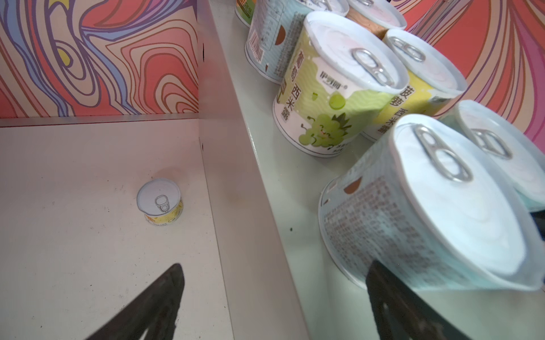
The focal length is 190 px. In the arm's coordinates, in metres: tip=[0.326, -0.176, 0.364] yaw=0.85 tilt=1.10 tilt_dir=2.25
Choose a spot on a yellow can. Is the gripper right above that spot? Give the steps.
Yellow can: pixel (159, 203)
Where the gripper would land: (213, 300)
Gap right in the picture: about -0.130 m
Gap up in the picture: about 0.144 m
Picture right, in the arm's axes = (cos(yaw), sin(yaw)) = (cos(0.85), sin(0.85)) = (0.660, 0.751)
Picture up, in the arm's axes = (-sin(yaw), cos(yaw)) = (-0.751, 0.660)
Move = gap right * picture right + gap up * picture up = -0.130 * (0.660, 0.751) + 0.144 * (-0.751, 0.660) = (-0.194, -0.003) m
Goal = tip + move = (0.326, -0.176) + (-0.194, -0.003) = (0.132, -0.179) m
Distance to move = sqrt((-0.194)^2 + (-0.003)^2) = 0.194 m
Lined up (within 0.02 m)? 0.194 >= 0.02, so no
